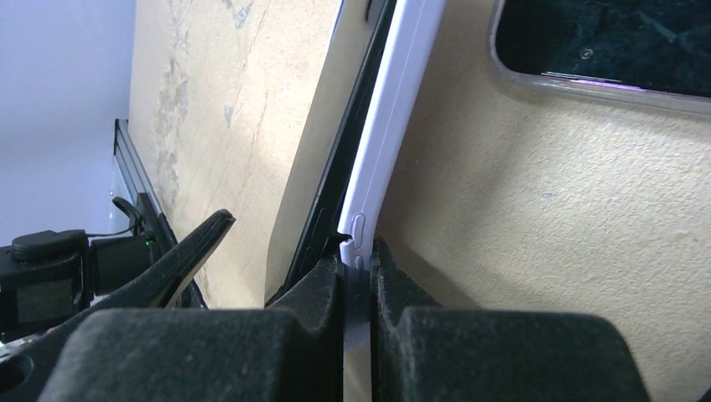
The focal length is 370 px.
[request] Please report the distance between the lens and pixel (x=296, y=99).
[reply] 0.211 metres
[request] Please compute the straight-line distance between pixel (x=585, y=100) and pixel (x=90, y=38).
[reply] 0.623 metres
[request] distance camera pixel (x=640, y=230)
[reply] 0.096 metres
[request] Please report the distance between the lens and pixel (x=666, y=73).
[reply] 0.081 metres
